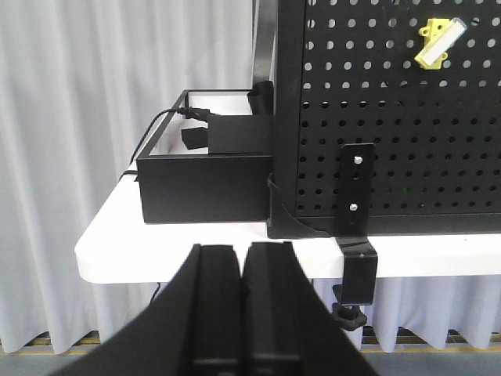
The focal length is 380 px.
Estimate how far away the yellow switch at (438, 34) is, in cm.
29.0
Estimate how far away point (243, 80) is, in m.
1.047
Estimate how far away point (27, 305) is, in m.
1.287
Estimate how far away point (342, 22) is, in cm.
29.9
